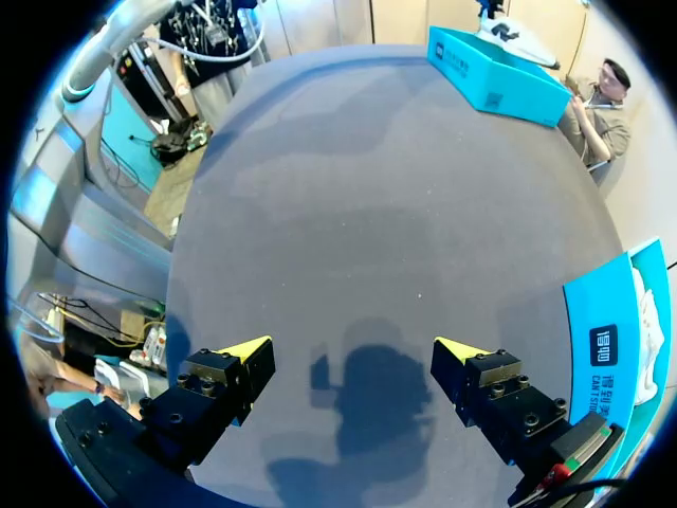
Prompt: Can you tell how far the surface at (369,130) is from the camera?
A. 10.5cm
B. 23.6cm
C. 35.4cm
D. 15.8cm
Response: C

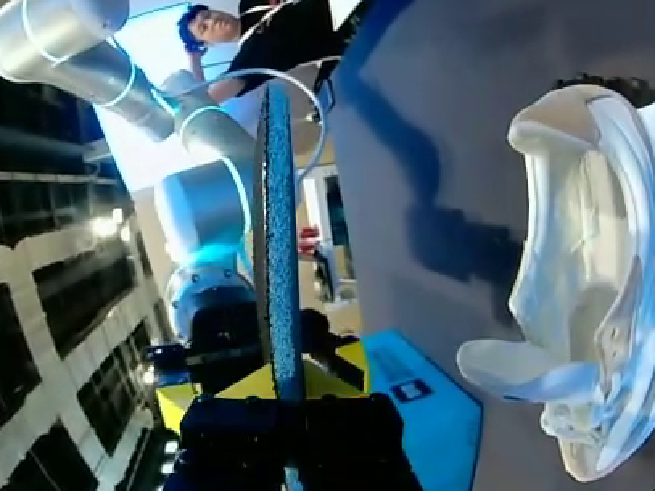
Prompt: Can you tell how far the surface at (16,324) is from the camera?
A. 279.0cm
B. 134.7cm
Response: A

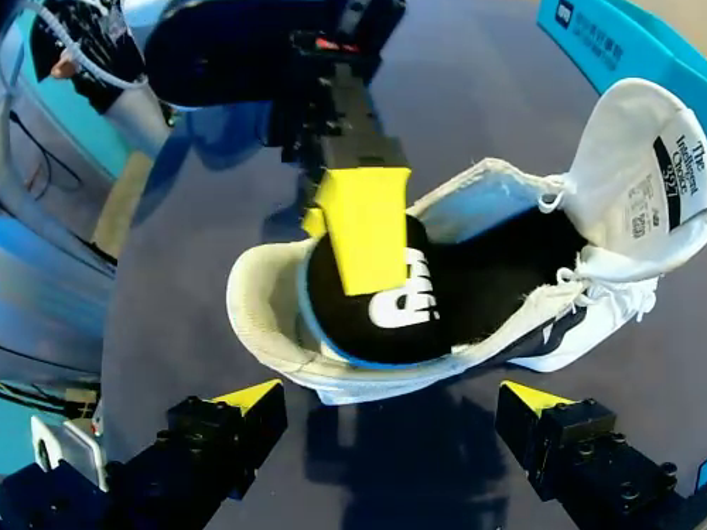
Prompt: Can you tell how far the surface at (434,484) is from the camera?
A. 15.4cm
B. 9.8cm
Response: A

